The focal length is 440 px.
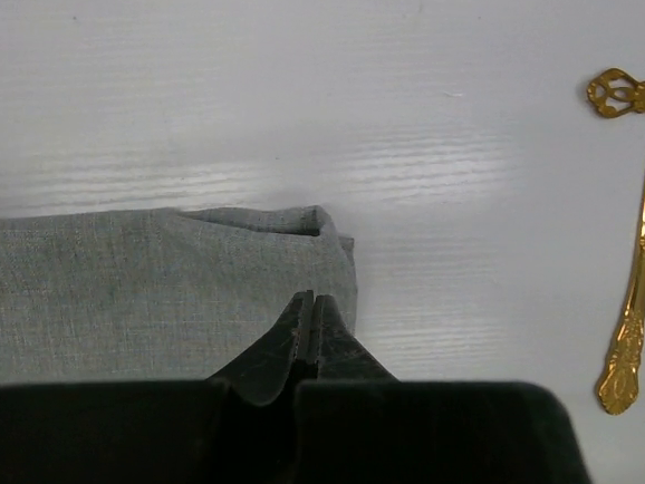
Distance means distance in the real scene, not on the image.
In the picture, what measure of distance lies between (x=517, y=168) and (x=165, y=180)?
18.4 cm

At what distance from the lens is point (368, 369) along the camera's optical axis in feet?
0.268

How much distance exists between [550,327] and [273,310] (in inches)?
6.30

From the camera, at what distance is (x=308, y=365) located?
86 mm

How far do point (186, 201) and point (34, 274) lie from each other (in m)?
0.084

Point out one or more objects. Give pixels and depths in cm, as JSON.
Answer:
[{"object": "napkin", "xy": [141, 283], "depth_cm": 22.4}]

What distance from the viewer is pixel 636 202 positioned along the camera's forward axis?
242 millimetres

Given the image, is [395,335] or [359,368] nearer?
[359,368]

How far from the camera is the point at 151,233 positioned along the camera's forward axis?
21.8 centimetres

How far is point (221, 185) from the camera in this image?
0.223 meters

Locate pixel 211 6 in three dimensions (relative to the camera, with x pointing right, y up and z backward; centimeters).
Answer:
(-5.3, 11.3, -21.2)

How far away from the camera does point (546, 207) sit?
23.8 cm

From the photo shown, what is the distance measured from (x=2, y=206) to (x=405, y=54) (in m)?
0.214

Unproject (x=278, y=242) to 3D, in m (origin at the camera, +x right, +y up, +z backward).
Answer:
(-0.022, 0.000, -0.219)

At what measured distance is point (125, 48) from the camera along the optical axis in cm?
21.1

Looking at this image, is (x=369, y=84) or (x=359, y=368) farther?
(x=369, y=84)

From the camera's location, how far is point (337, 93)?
22.2 cm
